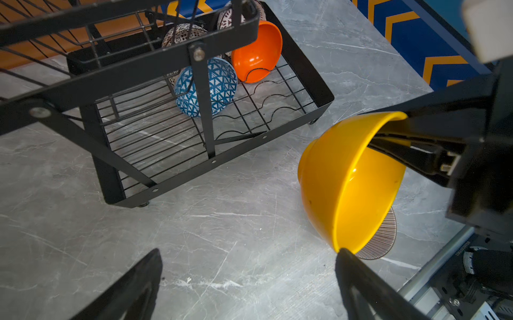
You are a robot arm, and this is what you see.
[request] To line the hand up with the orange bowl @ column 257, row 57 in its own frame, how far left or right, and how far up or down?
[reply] The gripper should go 1.3 centimeters right and 9.4 centimeters up.
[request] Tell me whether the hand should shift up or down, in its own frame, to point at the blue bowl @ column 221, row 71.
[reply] To aim directly at the blue bowl @ column 221, row 71, the end effector must shift, in its own frame, up.
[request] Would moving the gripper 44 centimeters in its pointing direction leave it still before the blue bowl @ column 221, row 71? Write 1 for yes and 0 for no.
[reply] 0
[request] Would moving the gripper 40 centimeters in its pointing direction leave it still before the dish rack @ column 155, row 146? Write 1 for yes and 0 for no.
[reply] 0
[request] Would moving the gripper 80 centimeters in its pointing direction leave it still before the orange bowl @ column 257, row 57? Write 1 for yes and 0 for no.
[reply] 0
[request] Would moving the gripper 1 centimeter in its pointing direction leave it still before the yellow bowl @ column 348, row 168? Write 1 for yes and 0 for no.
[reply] 1
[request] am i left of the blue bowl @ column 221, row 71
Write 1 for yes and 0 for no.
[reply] 0
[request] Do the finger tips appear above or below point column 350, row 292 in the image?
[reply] The finger tips appear above point column 350, row 292 in the image.
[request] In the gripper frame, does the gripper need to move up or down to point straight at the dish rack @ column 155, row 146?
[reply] In the gripper's frame, the vertical direction toward the dish rack @ column 155, row 146 is down.
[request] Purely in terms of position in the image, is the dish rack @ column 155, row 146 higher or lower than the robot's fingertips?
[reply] In the image, the dish rack @ column 155, row 146 appears higher than the robot's fingertips.
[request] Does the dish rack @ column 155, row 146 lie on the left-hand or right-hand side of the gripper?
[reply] That's left.
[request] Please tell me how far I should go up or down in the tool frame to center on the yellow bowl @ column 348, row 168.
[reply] The up/down offset of the yellow bowl @ column 348, row 168 from the tool axis, in the tool frame, is 3.2 centimeters up.
